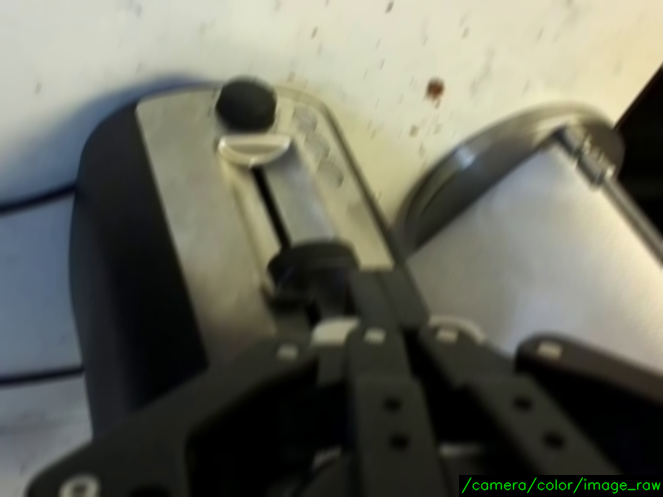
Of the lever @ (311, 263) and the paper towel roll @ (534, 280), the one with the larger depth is the paper towel roll.
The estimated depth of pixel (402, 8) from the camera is 0.335 m.
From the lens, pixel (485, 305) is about 0.428 m away.
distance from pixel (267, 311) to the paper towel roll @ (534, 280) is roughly 0.236 m
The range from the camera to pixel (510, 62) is 0.394 m.
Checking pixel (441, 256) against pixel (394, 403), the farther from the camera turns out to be pixel (441, 256).
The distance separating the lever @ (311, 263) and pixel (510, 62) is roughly 0.233 m.
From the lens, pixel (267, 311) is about 0.232 m away.
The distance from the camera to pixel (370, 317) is 0.141 m.
